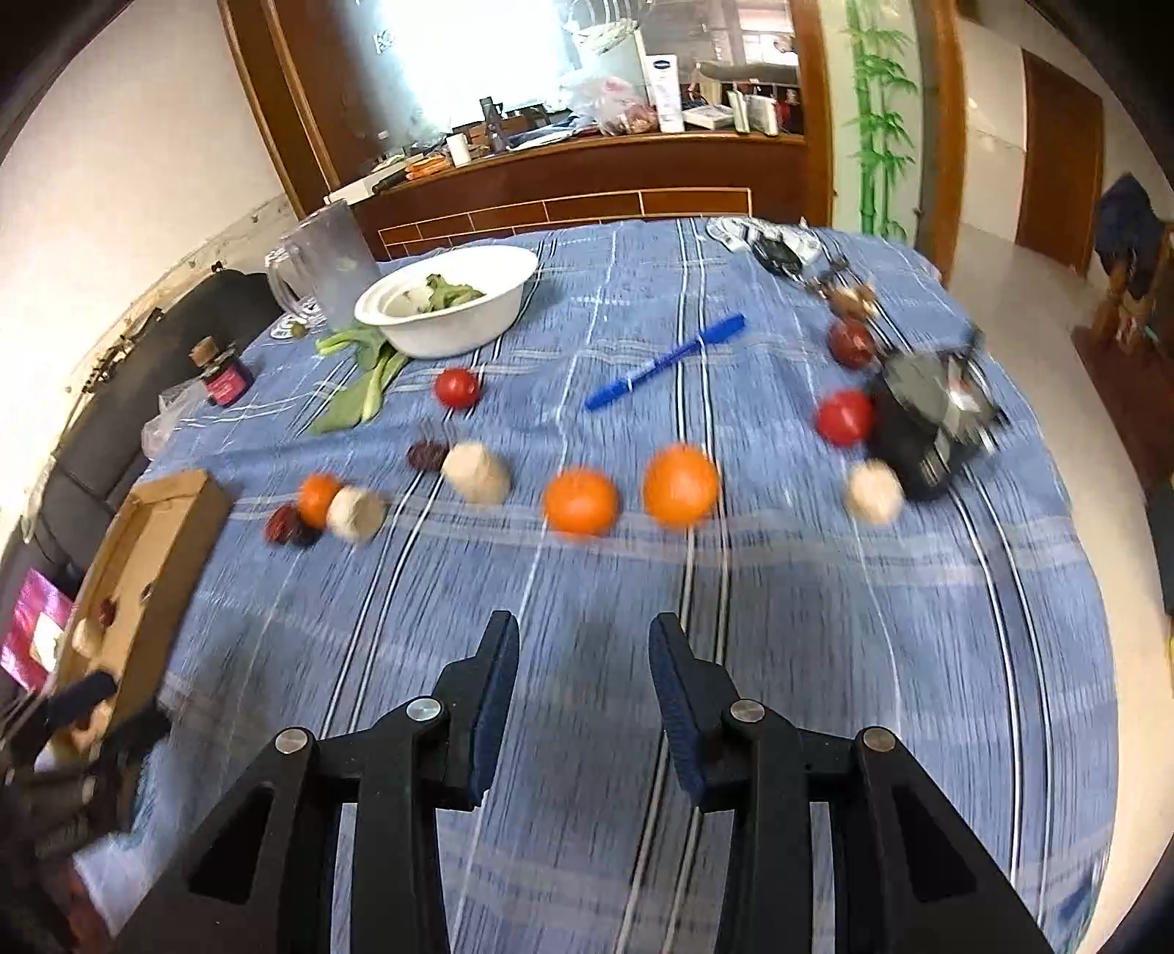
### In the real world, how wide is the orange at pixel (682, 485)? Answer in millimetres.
33

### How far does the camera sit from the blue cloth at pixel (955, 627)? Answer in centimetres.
13.8

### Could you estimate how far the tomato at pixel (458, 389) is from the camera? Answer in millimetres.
279

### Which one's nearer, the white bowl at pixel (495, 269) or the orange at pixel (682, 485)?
orange

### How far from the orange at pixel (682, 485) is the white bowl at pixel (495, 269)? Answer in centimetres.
28.6

